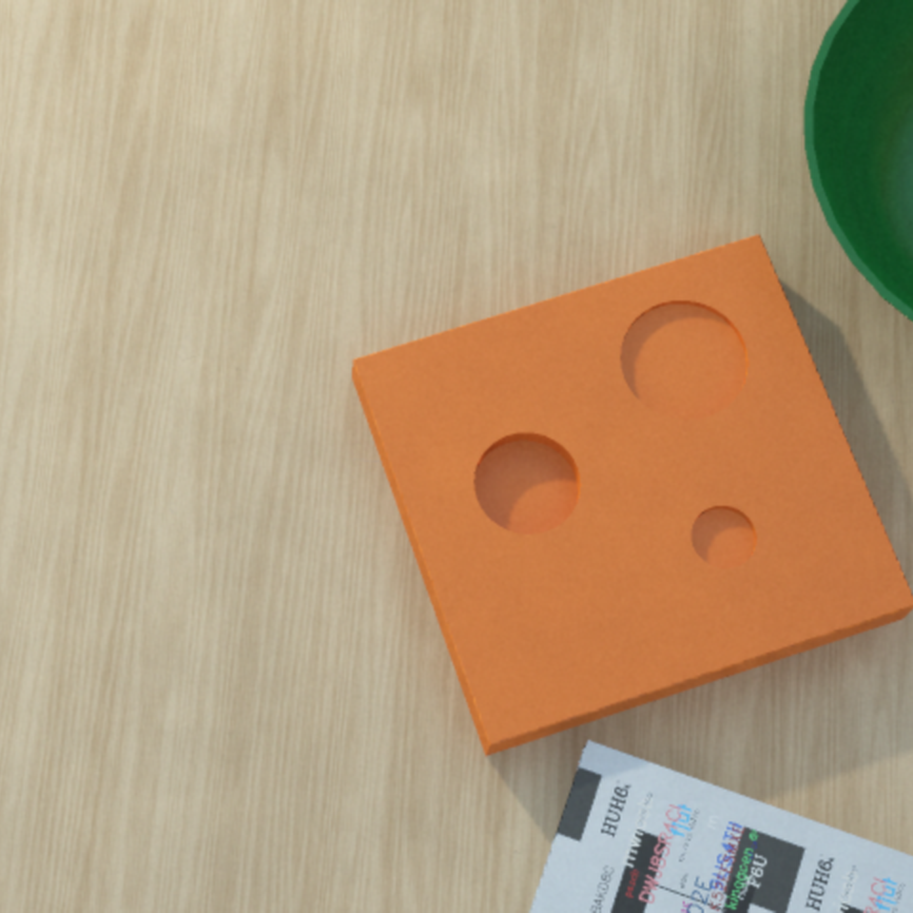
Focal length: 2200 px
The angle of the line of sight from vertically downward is 18 degrees.
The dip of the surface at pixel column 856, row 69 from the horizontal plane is 53 degrees.
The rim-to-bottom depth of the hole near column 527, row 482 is 0.3 inches.
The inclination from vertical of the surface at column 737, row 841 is 90 degrees.
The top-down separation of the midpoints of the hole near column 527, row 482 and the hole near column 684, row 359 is 2.6 inches.
